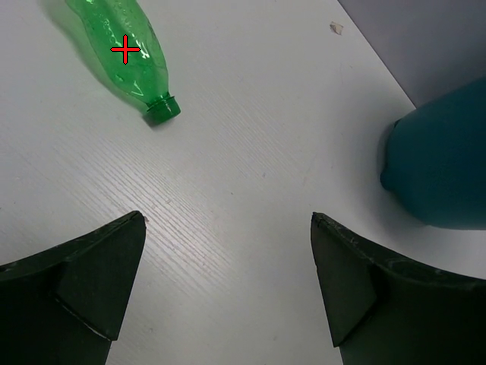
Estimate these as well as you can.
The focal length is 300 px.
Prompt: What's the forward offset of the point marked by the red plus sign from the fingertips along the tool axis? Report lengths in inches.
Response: The remaining forward travel before the fingers are even with the point marked by the red plus sign is 7.8 inches.

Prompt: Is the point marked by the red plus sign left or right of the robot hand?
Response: Compared with the jaws, the point marked by the red plus sign is off to the left.

